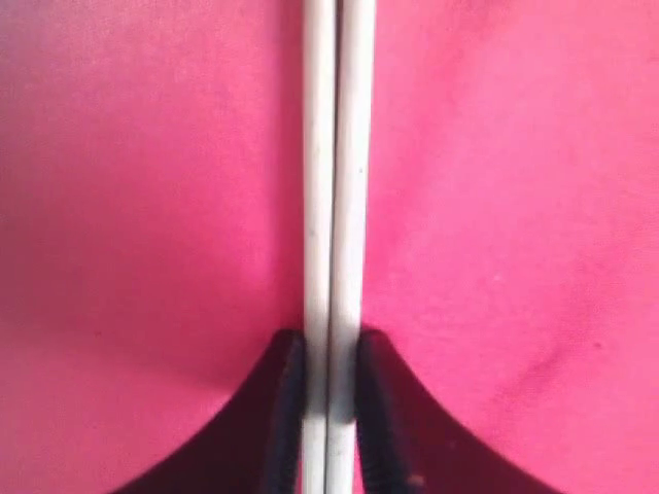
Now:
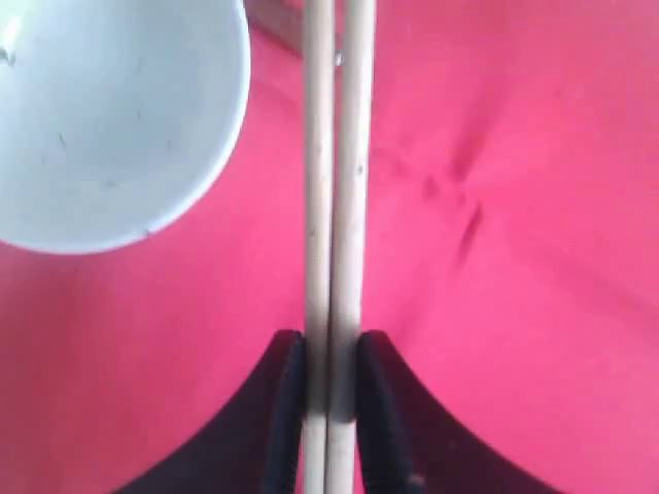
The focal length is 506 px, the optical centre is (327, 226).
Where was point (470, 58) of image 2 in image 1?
out of view
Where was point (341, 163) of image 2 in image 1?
moved
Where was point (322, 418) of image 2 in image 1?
moved
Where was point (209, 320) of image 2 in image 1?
[200, 243]
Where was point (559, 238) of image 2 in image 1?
out of view
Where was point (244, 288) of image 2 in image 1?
[259, 167]
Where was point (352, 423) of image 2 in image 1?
moved
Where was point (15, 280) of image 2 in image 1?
out of view
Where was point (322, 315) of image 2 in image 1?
moved
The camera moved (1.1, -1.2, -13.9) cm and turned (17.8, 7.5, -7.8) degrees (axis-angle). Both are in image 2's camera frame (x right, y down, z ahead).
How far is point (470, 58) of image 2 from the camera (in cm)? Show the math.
Same point in image 1: out of view, so can't triangulate
Estimated depth ≈ 23.2 cm
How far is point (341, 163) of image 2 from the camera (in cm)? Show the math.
Same point in image 1: it moved, so can't triangulate
Estimated depth ≈ 9.6 cm
